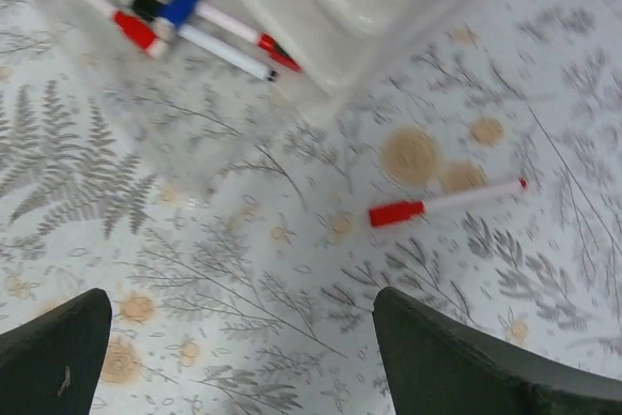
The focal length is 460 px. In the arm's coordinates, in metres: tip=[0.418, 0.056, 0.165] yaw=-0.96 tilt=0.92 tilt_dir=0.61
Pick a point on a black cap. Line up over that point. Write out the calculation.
Black cap: at (146, 5)
Where the gripper would land: (246, 280)
Gap right in the picture: about -0.062 m
Gap up in the picture: about 0.176 m
Picture right, in the arm's axes = (cos(yaw), sin(yaw)) = (cos(-0.96), sin(-0.96)) = (0.574, -0.819)
Picture up, in the arm's axes = (-sin(yaw), cos(yaw)) = (0.819, 0.574)
Move = gap right * picture right + gap up * picture up = -0.062 * (0.574, -0.819) + 0.176 * (0.819, 0.574) = (0.109, 0.152) m
Target = tip + move = (0.418, 0.056) + (0.109, 0.152) = (0.527, 0.208) m
Distance to move = sqrt(0.109^2 + 0.152^2) = 0.187 m
Lined up before the move (within 0.02 m)? 0.187 >= 0.02, so no
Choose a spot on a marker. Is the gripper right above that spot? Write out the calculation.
Marker: at (391, 214)
Where the gripper would land: (246, 280)
Gap right in the picture: about 0.096 m
Gap up in the picture: about 0.043 m
Picture right, in the arm's axes = (cos(yaw), sin(yaw)) = (cos(-0.96), sin(-0.96)) = (0.574, -0.819)
Picture up, in the arm's axes = (-sin(yaw), cos(yaw)) = (0.819, 0.574)
Move = gap right * picture right + gap up * picture up = 0.096 * (0.574, -0.819) + 0.043 * (0.819, 0.574) = (0.090, -0.054) m
Target = tip + move = (0.418, 0.056) + (0.090, -0.054) = (0.508, 0.002) m
Distance to move = sqrt(0.090^2 + (-0.054)^2) = 0.105 m
Lined up (within 0.02 m)? 0.105 >= 0.02, so no
